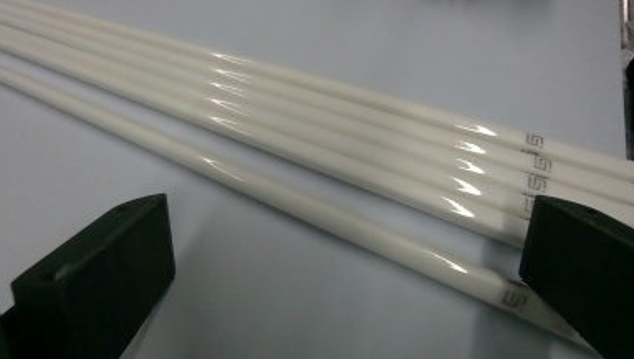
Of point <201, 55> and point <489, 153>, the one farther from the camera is point <201, 55>.
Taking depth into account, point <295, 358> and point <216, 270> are 3.1 cm apart.
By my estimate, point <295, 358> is 8.8 cm from the camera.
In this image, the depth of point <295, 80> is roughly 12.2 cm.
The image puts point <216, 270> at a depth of 9.7 cm.
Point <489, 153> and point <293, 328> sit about 7.6 cm from each other.
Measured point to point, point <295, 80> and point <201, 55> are 3.7 cm apart.
